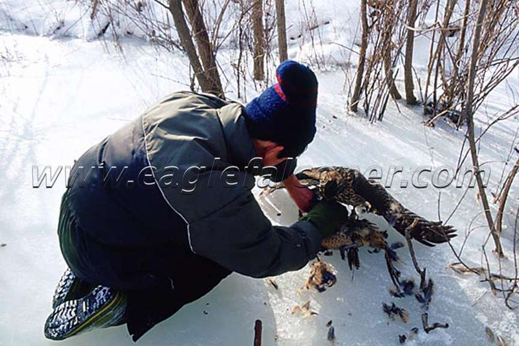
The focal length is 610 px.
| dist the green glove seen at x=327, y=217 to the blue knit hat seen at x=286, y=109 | 0.52 m |
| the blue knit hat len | 0.28 m |
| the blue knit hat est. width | 0.20 m |
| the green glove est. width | 0.13 m |
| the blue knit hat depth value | 1.82 m |
